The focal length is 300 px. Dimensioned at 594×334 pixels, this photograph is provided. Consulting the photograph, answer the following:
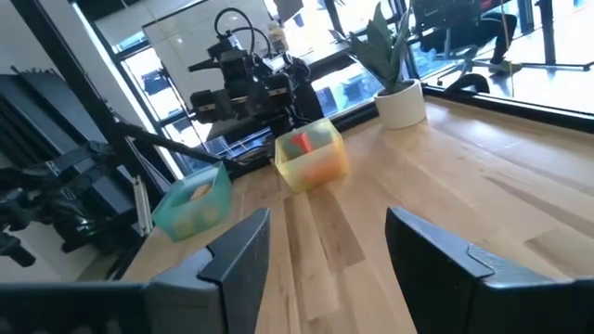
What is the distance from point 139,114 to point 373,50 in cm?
342.8

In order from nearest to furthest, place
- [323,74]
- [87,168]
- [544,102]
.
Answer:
[544,102]
[87,168]
[323,74]

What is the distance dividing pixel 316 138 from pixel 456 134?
0.954 feet

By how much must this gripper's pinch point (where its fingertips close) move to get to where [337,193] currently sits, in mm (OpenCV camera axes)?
(47, 24, 387)

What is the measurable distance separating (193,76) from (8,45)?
1.471 metres

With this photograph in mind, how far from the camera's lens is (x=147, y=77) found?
3365 millimetres

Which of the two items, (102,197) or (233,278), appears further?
(102,197)

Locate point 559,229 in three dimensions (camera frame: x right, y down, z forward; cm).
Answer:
(23.6, 5.7, 27.4)

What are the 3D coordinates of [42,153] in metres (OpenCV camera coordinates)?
(-2.081, -0.114, 2.382)

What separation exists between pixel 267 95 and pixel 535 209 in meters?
0.449

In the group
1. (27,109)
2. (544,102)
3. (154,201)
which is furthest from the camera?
(27,109)

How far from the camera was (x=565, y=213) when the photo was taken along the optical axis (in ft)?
0.939

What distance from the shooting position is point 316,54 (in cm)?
119.1

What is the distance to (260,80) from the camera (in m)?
0.581

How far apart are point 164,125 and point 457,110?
3.542 m

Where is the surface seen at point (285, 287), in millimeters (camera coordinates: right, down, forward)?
(-20, 139, 350)

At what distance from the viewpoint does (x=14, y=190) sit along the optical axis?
0.678 m

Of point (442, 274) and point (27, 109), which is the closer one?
point (442, 274)

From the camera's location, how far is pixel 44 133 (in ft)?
7.724

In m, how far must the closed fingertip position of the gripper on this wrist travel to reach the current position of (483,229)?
0.270

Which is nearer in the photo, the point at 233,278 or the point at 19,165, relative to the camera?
the point at 233,278

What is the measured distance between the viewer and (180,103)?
136.11 inches

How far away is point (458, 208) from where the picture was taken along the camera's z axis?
0.352m

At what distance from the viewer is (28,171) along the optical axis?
701mm

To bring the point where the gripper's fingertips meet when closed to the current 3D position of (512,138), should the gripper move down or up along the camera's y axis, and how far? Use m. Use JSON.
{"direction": "up", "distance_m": 0.061}

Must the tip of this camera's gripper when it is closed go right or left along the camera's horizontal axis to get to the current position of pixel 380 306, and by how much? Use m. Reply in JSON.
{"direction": "right", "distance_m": 0.062}

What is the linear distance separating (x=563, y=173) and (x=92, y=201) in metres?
1.010
